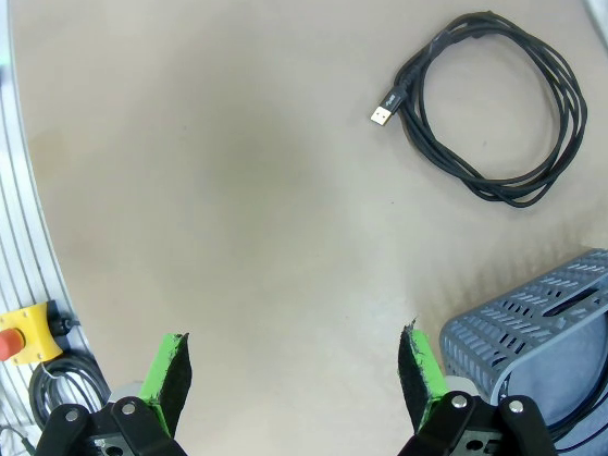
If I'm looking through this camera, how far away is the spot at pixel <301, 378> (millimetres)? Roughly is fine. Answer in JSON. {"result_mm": 316}
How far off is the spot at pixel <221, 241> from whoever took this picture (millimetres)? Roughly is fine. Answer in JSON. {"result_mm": 310}
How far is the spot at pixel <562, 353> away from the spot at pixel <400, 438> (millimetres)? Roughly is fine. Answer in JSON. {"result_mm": 179}
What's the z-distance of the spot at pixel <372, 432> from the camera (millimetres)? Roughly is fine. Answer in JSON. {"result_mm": 318}
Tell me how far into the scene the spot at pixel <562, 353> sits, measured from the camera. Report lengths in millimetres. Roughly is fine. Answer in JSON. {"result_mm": 312}
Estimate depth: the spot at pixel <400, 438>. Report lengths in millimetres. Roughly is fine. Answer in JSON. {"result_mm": 319}
